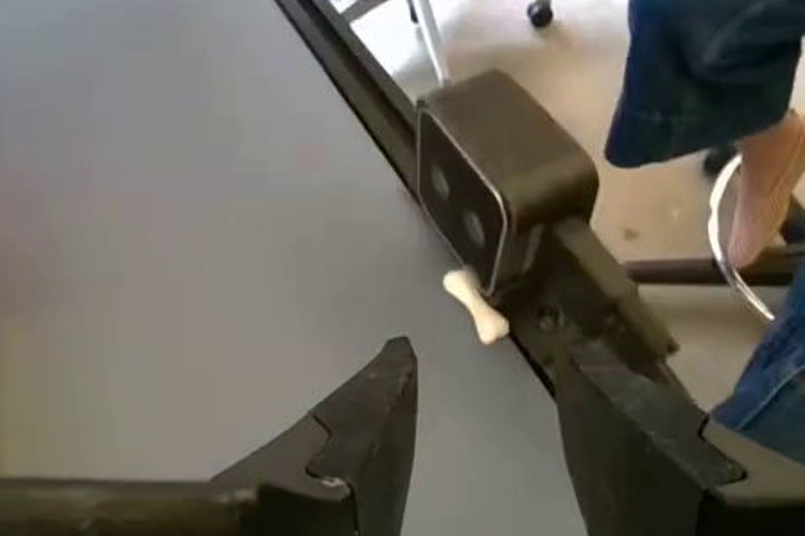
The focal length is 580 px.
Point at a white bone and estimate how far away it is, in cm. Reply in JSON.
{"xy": [472, 305], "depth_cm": 17.0}
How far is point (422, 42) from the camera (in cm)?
146.4
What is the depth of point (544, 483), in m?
0.149
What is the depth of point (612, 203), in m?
1.125
